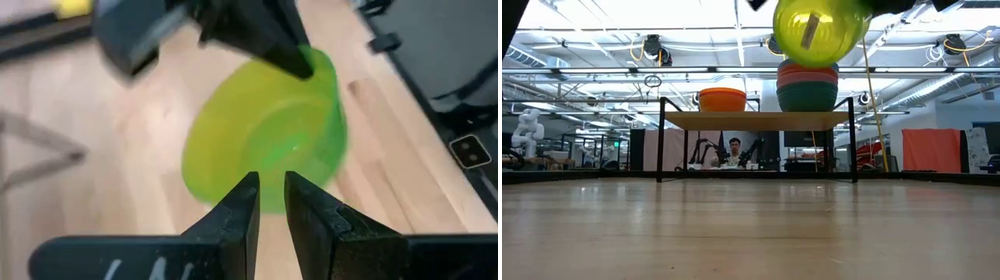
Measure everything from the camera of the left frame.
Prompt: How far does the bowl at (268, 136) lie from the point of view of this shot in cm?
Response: 20

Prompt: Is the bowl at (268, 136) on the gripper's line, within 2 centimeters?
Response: yes

